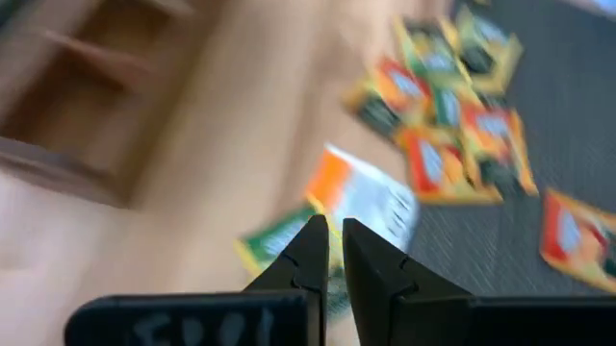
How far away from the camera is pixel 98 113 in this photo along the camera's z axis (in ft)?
0.725

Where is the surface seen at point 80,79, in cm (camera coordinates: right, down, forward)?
(-16.4, -6.9, 22.0)

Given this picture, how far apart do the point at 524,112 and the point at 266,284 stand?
33.0 cm

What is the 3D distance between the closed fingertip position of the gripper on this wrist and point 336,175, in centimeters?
13.4

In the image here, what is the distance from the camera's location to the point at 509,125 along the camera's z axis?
281 mm

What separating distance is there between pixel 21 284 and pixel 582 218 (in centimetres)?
40.9

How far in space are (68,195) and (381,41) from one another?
0.948 ft

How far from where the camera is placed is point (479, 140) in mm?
267

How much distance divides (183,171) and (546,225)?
29.1 cm

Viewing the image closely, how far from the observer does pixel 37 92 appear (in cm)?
19.4

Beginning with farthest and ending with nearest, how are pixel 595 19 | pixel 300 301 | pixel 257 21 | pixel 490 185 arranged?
1. pixel 595 19
2. pixel 257 21
3. pixel 490 185
4. pixel 300 301

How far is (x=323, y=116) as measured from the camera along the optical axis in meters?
0.260

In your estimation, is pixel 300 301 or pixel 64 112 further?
pixel 64 112

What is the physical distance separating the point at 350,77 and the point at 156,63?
6.28 inches

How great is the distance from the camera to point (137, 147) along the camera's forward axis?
0.194 metres

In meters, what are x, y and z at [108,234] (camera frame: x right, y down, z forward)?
(-0.130, 0.038, 0.198)

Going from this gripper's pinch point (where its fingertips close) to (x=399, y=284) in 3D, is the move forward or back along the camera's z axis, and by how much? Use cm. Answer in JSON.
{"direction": "back", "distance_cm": 4.7}

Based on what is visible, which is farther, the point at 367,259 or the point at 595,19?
the point at 595,19

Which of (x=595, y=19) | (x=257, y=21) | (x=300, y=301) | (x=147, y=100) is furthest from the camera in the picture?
(x=595, y=19)

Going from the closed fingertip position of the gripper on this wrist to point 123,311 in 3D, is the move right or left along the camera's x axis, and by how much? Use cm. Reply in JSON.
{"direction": "left", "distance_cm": 3.2}

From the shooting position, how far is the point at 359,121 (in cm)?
26.4

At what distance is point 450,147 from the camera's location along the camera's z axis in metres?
0.263

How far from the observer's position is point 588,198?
10.73 inches

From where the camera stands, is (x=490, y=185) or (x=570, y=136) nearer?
(x=490, y=185)

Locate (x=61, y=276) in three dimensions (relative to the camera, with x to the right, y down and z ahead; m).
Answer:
(-0.150, 0.060, 0.185)

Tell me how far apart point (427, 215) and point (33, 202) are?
273 mm

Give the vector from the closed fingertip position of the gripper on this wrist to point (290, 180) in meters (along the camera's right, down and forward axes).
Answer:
(-0.025, -0.016, 0.124)
